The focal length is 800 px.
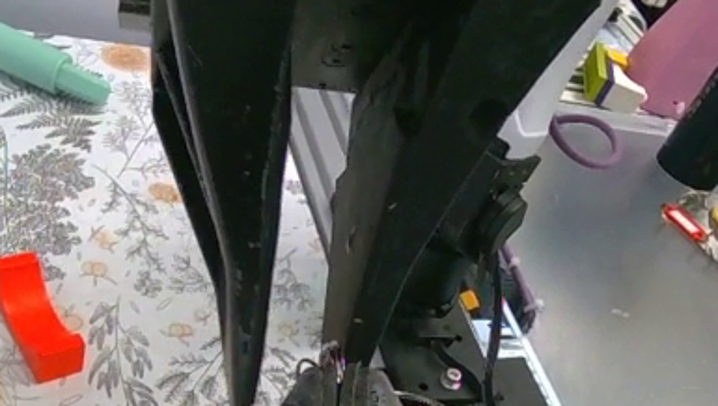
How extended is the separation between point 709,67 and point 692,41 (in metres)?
0.035

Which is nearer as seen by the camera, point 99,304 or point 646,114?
point 99,304

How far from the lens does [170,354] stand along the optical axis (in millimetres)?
466

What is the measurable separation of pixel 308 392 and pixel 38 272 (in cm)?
38.0

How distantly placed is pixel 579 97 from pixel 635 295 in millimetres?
321

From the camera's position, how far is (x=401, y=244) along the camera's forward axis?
6.14 inches

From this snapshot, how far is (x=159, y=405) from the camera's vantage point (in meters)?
0.437

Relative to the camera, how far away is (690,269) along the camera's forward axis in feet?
2.345

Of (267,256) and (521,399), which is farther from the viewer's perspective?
(521,399)

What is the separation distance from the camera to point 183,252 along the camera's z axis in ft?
1.758

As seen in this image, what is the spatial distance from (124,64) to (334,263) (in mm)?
555

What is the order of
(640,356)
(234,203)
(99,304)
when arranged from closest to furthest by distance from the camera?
(234,203)
(99,304)
(640,356)

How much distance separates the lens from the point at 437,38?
13.7cm

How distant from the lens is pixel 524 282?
0.615 metres

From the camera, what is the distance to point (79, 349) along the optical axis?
43.1cm

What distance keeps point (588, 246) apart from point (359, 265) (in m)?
0.565

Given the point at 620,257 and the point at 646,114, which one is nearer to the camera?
the point at 620,257

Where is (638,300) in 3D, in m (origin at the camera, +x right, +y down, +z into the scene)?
(0.230, 0.081, 0.653)

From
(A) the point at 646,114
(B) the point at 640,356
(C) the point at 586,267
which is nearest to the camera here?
(B) the point at 640,356

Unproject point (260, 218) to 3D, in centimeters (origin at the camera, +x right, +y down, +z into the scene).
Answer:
(-1.8, 0.3, 14.7)

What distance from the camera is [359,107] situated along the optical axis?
17.7 cm

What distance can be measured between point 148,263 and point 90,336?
7.3 cm

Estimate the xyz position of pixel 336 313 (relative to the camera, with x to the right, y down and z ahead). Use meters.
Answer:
(-0.005, 0.025, 0.177)
